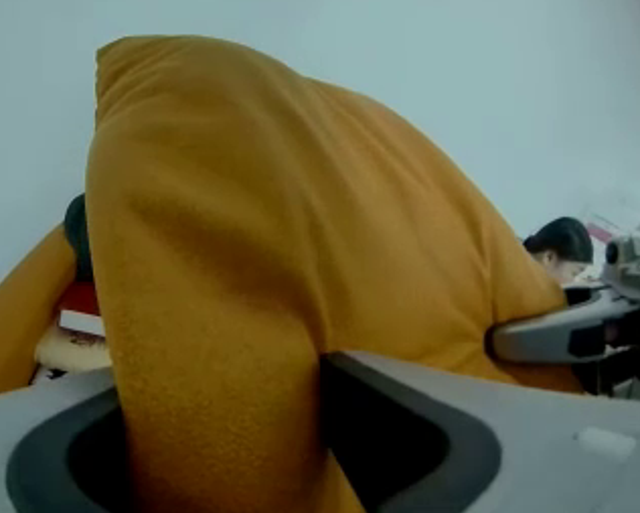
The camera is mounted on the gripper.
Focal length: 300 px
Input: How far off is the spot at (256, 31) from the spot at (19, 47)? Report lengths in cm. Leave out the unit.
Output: 58.6
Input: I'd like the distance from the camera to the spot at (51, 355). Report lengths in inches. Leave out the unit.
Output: 18.4
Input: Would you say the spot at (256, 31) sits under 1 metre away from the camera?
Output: Yep
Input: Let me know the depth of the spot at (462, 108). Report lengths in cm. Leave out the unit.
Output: 89.9
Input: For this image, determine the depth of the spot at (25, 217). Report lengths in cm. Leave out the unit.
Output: 57.1
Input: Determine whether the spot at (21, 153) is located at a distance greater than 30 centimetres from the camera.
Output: Yep
